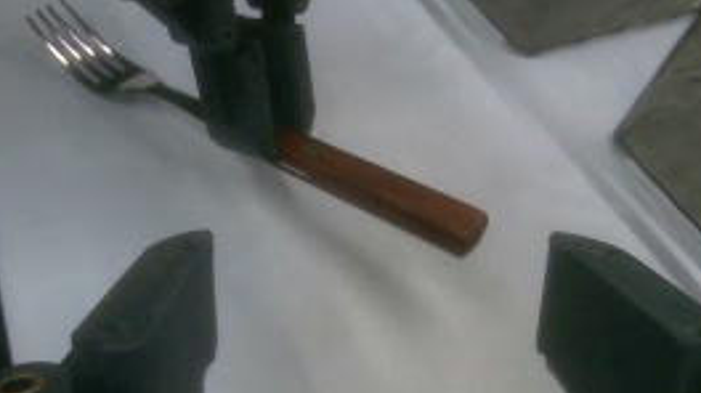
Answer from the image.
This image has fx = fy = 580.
1. What's the range from the camera to the brown handle at (410,205) (inches)?
6.9
2. Would you mind estimating how wide the brown handle at (410,205) is (inches)?
0.6
3. Estimate the actual length of the brown handle at (410,205). Use inches.
2.8
